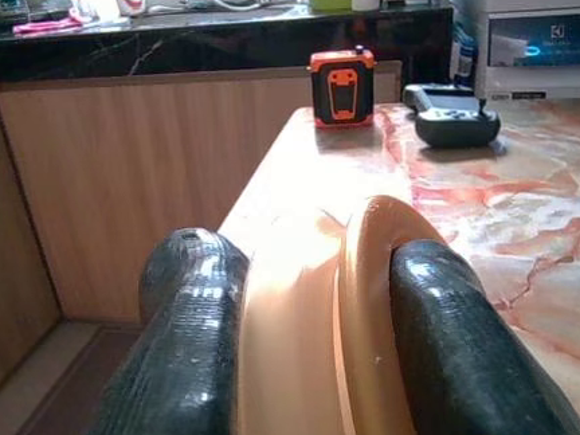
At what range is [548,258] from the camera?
381 mm

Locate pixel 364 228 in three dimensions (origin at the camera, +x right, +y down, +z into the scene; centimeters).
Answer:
(1.3, 0.2, 9.1)

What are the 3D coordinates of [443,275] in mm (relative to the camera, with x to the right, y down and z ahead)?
(23, 9, 83)

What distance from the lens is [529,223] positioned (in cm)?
43.0

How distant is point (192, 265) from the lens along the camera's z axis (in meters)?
0.09

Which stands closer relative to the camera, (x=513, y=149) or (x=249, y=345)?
(x=249, y=345)

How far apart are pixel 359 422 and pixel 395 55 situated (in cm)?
105.7

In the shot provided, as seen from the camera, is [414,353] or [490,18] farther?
[490,18]

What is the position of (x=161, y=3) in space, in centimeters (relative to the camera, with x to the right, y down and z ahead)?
(-35.6, -59.6, 151.3)

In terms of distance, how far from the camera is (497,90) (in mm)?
960

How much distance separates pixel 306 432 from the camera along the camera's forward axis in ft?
0.23

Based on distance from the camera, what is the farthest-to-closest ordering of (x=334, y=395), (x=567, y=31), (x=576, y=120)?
(x=567, y=31) → (x=576, y=120) → (x=334, y=395)

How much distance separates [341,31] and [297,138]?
17.70 inches

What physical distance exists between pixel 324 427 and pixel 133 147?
121.8 centimetres

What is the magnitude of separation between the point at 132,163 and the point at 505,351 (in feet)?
4.07

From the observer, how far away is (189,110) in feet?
3.81

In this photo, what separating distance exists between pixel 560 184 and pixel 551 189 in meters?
0.02

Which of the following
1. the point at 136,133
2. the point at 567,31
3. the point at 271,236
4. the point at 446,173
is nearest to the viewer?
the point at 271,236

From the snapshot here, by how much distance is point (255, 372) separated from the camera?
0.08 meters

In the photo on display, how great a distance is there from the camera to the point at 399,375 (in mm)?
74

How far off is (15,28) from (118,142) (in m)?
0.47

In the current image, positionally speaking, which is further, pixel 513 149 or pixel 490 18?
pixel 490 18

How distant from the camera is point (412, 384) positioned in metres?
0.07
